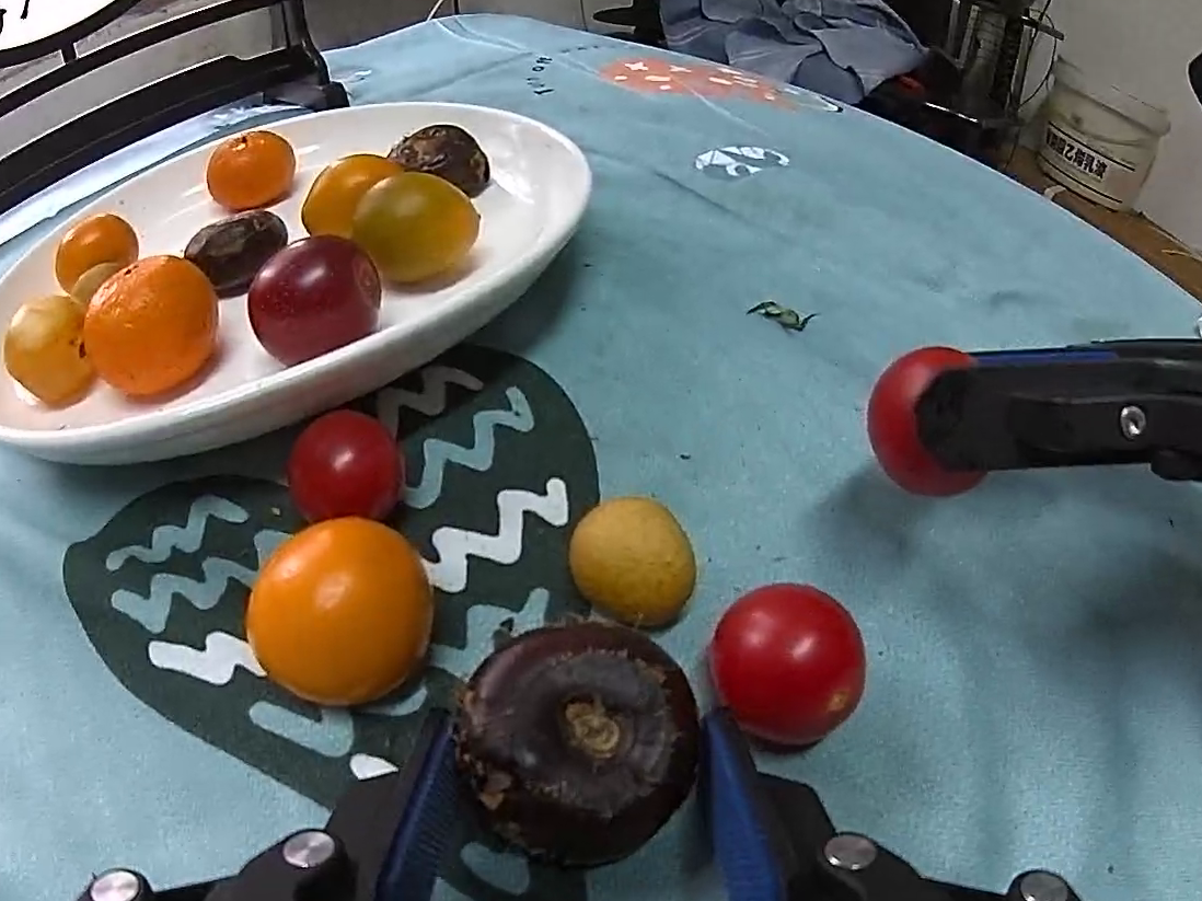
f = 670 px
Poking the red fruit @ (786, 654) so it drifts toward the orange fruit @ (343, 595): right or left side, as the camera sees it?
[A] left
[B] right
B

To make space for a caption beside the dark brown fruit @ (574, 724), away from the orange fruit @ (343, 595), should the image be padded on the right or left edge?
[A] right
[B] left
A

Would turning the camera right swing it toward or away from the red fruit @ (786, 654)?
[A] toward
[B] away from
A

